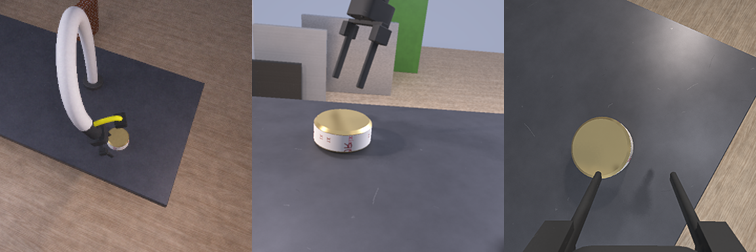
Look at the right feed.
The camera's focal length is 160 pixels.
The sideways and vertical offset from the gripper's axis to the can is 0.05 meters to the left and 0.01 meters up.
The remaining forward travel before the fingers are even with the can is 0.05 meters.
